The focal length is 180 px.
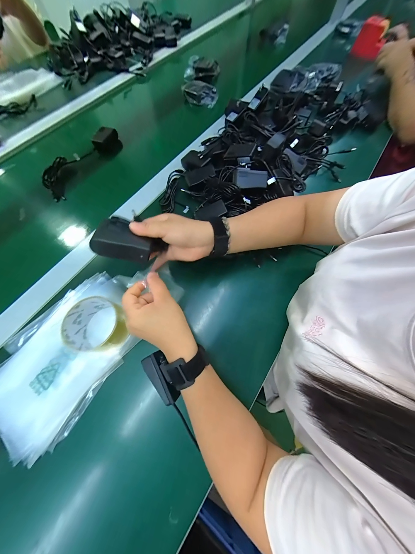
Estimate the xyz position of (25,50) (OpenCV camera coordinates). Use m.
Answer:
(-0.730, -0.904, 0.709)

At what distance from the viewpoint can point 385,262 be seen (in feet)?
0.560

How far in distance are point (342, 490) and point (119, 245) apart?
31.7cm

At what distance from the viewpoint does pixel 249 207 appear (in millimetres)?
389

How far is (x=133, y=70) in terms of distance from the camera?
651 millimetres

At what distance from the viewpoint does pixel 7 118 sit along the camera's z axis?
577mm

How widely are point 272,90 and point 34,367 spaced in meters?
0.967

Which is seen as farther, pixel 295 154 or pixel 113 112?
pixel 113 112

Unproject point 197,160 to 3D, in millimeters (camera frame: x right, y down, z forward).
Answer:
(-24, -285, 436)

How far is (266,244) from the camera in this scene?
32.3 cm

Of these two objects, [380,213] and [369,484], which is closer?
[369,484]

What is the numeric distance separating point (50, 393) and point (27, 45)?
4.210 feet

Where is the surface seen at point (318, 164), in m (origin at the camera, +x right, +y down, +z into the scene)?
(0.282, -0.285, 0.450)

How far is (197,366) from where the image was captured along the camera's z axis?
224 mm

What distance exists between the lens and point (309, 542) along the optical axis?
0.139m

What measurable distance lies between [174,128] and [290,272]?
145.0 cm

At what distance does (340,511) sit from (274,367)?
17.1cm

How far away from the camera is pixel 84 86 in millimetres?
644

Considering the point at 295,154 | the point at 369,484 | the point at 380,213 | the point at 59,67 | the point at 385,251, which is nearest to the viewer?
the point at 369,484

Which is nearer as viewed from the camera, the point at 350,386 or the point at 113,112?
the point at 350,386

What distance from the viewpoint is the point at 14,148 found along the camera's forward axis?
535mm

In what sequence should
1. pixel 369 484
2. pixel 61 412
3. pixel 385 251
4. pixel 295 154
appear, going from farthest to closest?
pixel 295 154 → pixel 61 412 → pixel 385 251 → pixel 369 484
